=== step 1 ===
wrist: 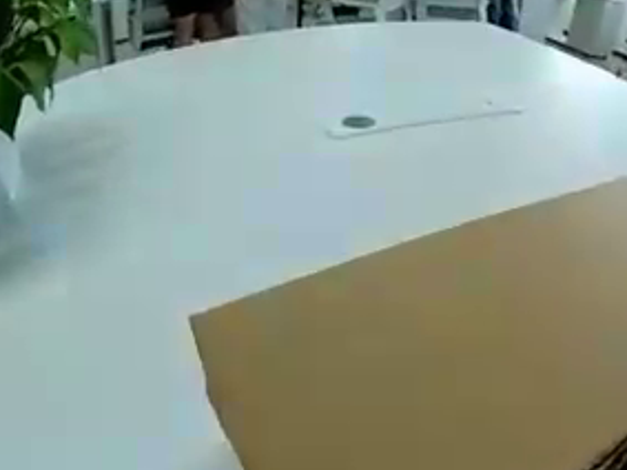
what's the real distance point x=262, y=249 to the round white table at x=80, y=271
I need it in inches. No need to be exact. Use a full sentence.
Taking depth into account, point x=262, y=249 and the round white table at x=80, y=271 are 7in apart.

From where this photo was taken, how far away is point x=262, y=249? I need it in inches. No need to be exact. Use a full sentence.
In camera coordinates, point x=262, y=249 has a depth of 15in.

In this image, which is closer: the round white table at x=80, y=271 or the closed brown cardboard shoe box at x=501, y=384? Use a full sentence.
Of the round white table at x=80, y=271 and the closed brown cardboard shoe box at x=501, y=384, the shallower in depth is the closed brown cardboard shoe box.

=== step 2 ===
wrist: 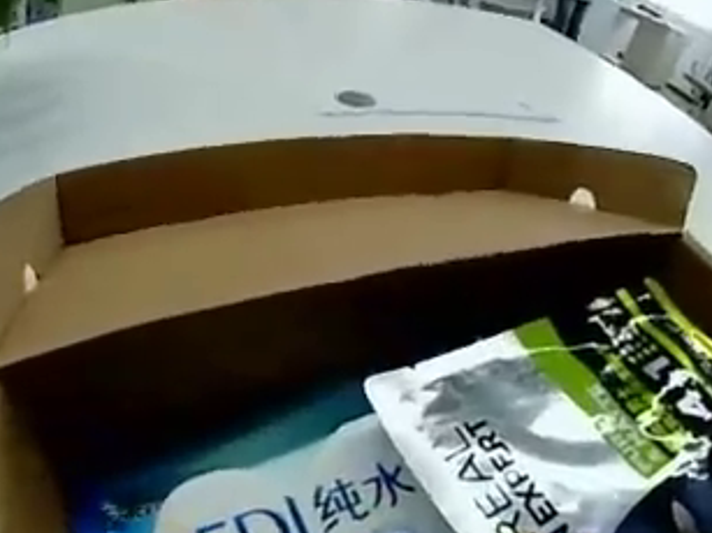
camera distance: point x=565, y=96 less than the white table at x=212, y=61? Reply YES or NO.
NO

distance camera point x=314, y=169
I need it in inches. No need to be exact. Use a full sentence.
The camera's distance to point x=314, y=169 comes out to 11in.

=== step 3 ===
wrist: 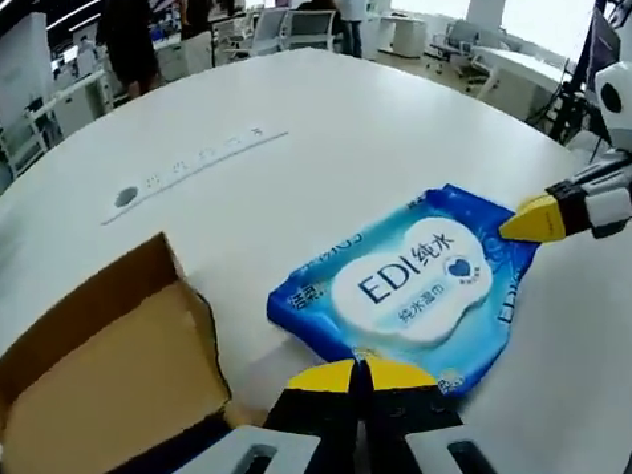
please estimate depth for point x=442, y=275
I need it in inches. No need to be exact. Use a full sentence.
The z-distance from the camera to point x=442, y=275 is 6in.

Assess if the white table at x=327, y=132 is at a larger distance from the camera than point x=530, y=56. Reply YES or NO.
NO

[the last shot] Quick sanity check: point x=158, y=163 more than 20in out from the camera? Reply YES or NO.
NO

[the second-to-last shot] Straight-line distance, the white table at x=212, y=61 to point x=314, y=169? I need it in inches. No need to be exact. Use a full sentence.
As the crow flies, the white table at x=212, y=61 to point x=314, y=169 is 13in.

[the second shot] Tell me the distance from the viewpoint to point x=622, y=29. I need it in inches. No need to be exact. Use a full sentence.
In camera coordinates, point x=622, y=29 has a depth of 156in.

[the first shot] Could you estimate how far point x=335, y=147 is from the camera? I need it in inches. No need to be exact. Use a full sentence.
The depth of point x=335, y=147 is 20in.

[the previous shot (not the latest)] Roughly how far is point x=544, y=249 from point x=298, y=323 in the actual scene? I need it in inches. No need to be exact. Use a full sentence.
The segment joining point x=544, y=249 and point x=298, y=323 has a length of 4in.

